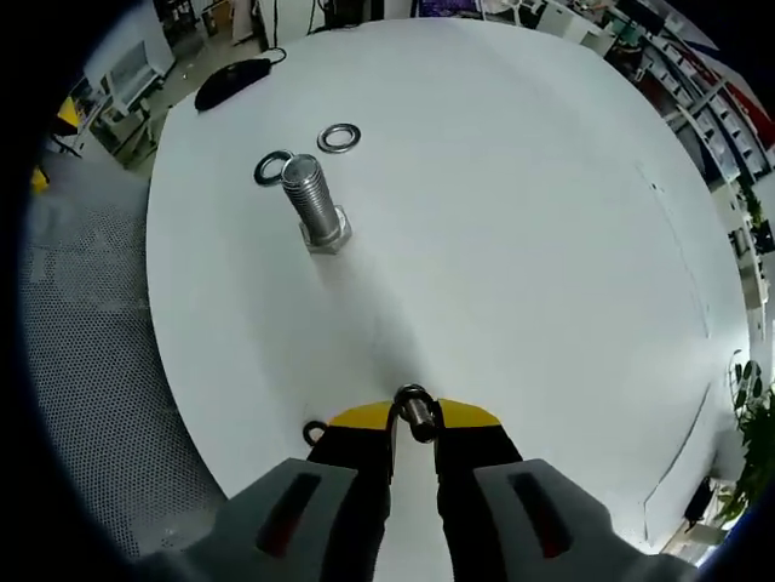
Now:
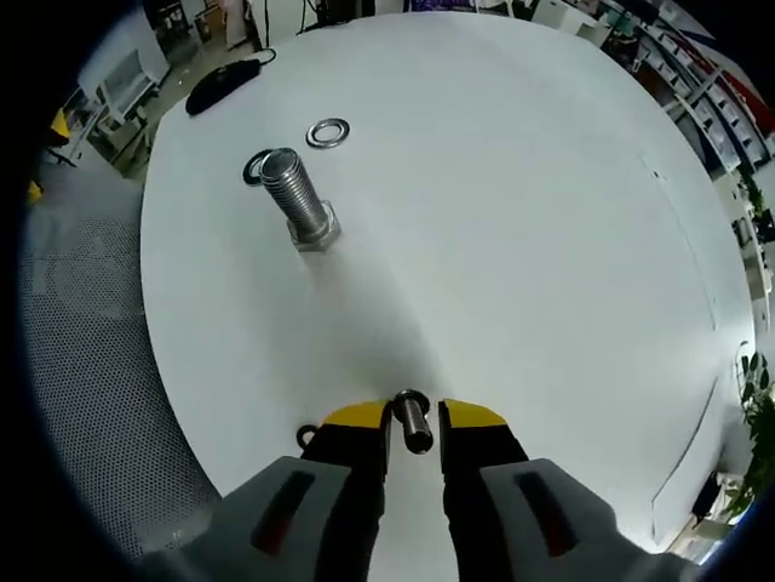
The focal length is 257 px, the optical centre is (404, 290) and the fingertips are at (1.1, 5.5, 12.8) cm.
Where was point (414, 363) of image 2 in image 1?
[418, 363]
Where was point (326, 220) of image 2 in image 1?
[338, 224]
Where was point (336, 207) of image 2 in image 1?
[347, 212]
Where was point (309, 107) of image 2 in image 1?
[320, 109]
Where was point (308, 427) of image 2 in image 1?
[315, 423]
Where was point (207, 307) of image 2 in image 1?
[214, 304]
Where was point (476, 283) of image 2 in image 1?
[476, 289]
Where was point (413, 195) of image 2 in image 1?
[420, 203]
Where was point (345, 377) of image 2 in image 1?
[348, 377]
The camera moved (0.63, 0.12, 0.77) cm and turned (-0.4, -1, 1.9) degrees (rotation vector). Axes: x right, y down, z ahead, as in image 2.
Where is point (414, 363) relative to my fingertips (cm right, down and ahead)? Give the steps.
Same point in image 1: (418, 363)
Lens distortion: small
Without the rotation = (418, 363) rotated by (0.4, 1, -1.9) degrees = (425, 361)
Shift in x = 425 - 414 = 11 px
Pixels from centre = 425 - 404 = 21 px
Depth = (focal length × move right - pixels from centre × move ahead) / shift = (257 × 0.63 - 21 × 0.77) / 11 = (161.91 - 16.17) / 11 = 145.74 / 11 = 13.2 cm
Right of the camera = (x - centre x) × depth / focal length = (414 - 404) × 13.2 / 257 = 0.5 cm
Down from the camera = (y - centre y) × depth / focal length = (363 - 290) × 13.2 / 257 = 3.7 cm
From the fingertips = (right, down, depth) - fingertips = (0.5, 3.7, 13.2) - (1.1, 5.5, 12.8) = (-0.6, -1.8, 0.4) cm
Would closing now pinch that exact spot? maybe
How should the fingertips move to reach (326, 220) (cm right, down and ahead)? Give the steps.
Same point in image 1: (338, 224)
Lens distortion: too large to triangulate
Depth by eye ≈ 13.7 cm
Right of the camera ≈ -4.4 cm
Down from the camera ≈ -4.0 cm
From the fingertips = (right, down, depth) - fingertips = (-4.4, -4.0, 13.7) - (1.1, 5.5, 12.8) = (-5.5, -9.5, 0.9) cm
Would closing now pinch that exact spot? no
